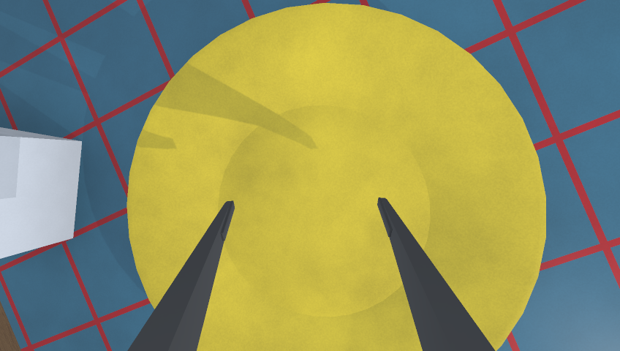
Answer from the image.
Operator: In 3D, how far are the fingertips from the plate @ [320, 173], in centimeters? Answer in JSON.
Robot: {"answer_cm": 3}
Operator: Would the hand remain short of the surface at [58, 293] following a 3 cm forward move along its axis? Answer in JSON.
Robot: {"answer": false}
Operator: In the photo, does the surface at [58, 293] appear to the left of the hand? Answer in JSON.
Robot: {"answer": true}
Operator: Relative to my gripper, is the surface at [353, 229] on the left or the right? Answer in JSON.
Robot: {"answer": "right"}
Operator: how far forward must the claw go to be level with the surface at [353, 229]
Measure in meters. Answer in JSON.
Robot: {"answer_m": 0.01}
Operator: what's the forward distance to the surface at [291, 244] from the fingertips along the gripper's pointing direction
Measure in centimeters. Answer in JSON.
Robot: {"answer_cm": 1}
